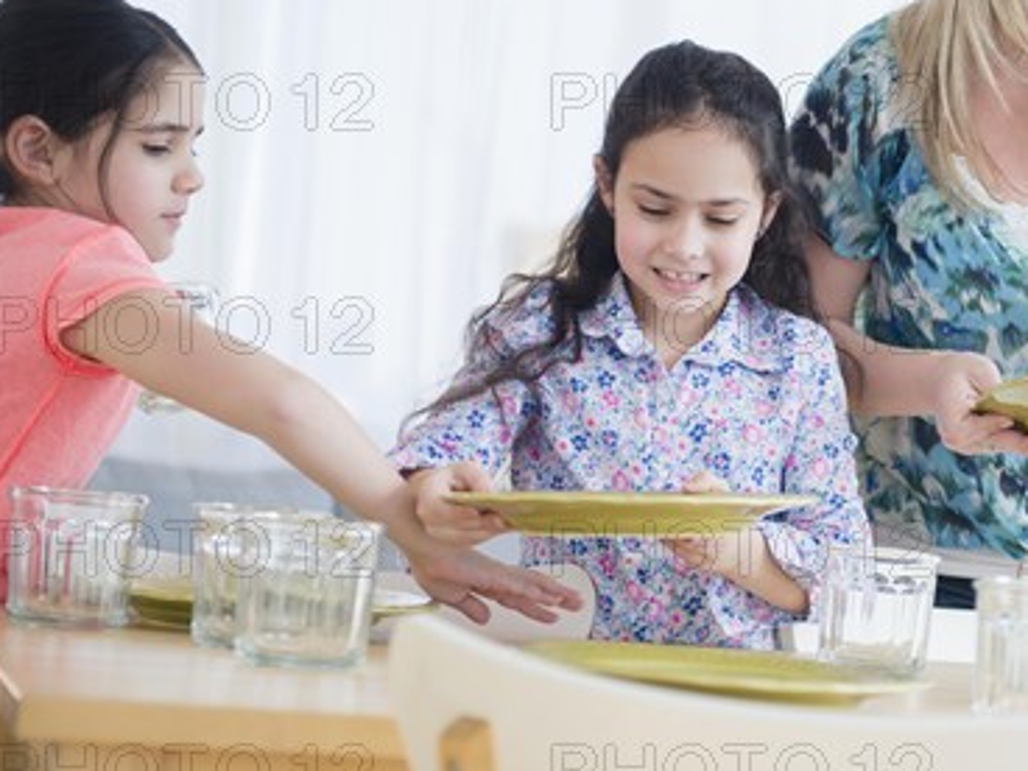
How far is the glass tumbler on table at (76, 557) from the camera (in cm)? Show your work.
Endpoints: (7, 556), (135, 556)
Real size ≈ 9.7 cm
Size in the image = 135 − 7 = 128 px
Focal length ≈ 2150 px
Distance = focal length × real size ÷ size in the image = 2150 × 9.7 ÷ 128 = 162.9 cm
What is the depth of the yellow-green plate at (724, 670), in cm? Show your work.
Endpoints: (524, 647), (924, 685)
Real size ≈ 28.1 cm
Size in the image = √((924 − 524)² + (685 − 647)²) = 402 px
Distance = focal length × real size ÷ size in the image = 2150 × 28.1 ÷ 402 = 150.3 cm
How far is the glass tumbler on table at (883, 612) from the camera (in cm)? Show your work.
Endpoints: (875, 547), (875, 671)
Real size ≈ 9.5 cm
Size in the image = 671 − 547 = 124 px
Distance = focal length × real size ÷ size in the image = 2150 × 9.5 ÷ 124 = 164.7 cm
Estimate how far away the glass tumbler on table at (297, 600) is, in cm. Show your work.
Endpoints: (305, 515), (305, 665)
Real size ≈ 10.6 cm
Size in the image = 665 − 515 = 150 px
Distance = focal length × real size ÷ size in the image = 2150 × 10.6 ÷ 150 = 151.9 cm
